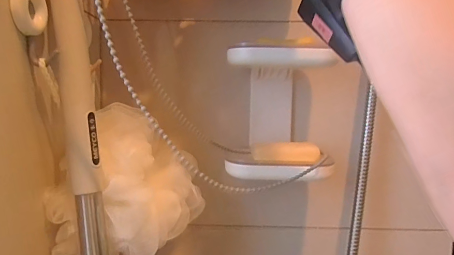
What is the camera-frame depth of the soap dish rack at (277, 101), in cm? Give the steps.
Edge pixels: (283, 40), (283, 179)
Actual size parallel to the image plane ≈ 17.4 cm
Size in pixels = 179 - 40 = 139 px
Focal length ≈ 330 px
Depth = focal length · actual size / size in pixels = 330 · 17.4 / 139 = 41.3 cm
